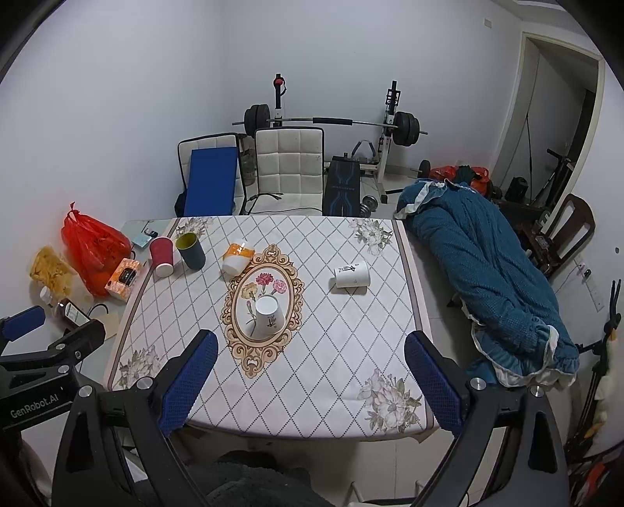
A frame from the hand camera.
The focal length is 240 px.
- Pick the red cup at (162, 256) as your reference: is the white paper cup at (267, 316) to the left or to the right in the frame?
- Right
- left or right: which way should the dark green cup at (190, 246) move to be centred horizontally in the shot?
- Right
